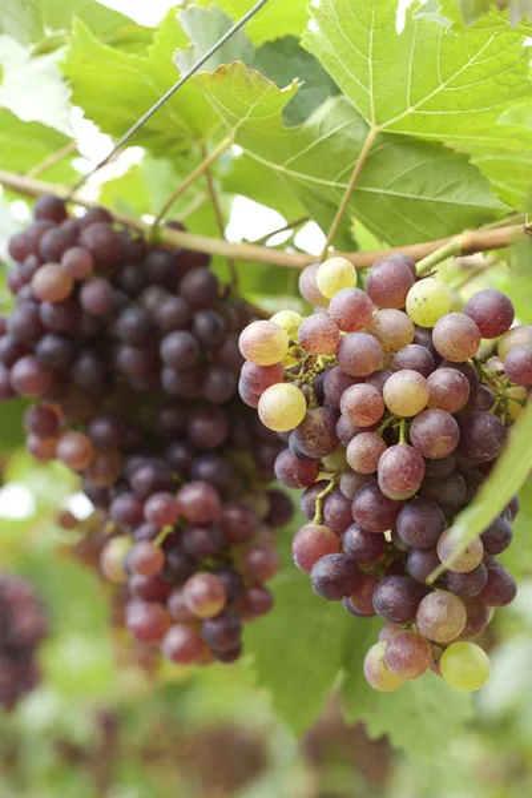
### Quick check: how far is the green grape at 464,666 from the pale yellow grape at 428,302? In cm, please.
~13.5 centimeters

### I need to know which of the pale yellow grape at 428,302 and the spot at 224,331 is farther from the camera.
My answer is the spot at 224,331.

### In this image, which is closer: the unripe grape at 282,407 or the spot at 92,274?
The unripe grape at 282,407 is in front.

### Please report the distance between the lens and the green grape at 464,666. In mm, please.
About 474 millimeters from the camera.

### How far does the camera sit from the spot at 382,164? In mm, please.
The spot at 382,164 sits about 599 millimeters away.

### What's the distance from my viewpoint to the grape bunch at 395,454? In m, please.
0.454 meters.

